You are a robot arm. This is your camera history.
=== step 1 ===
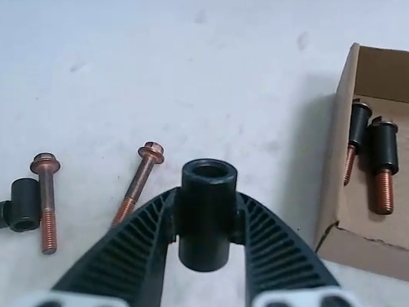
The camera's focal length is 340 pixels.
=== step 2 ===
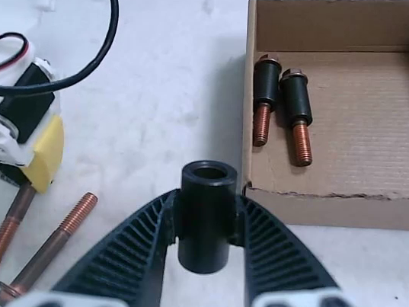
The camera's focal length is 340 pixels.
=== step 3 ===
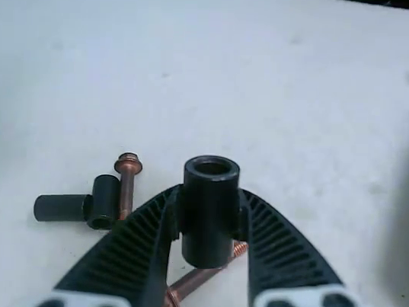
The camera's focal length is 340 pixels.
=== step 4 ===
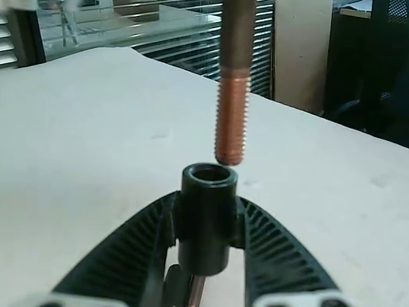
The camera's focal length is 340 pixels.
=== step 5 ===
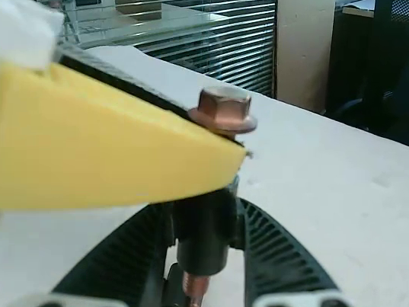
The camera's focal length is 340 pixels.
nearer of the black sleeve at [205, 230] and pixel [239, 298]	black sleeve at [205, 230]
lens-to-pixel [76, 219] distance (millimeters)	306
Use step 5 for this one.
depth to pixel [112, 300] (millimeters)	81
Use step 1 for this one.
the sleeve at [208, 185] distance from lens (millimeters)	115
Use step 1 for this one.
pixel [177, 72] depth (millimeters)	330
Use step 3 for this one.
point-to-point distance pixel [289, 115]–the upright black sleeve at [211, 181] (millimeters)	202
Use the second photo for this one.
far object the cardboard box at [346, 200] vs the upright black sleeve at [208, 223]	cardboard box
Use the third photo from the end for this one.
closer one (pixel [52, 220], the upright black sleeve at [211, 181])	upright black sleeve at [211, 181]
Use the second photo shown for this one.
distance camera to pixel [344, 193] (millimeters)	214
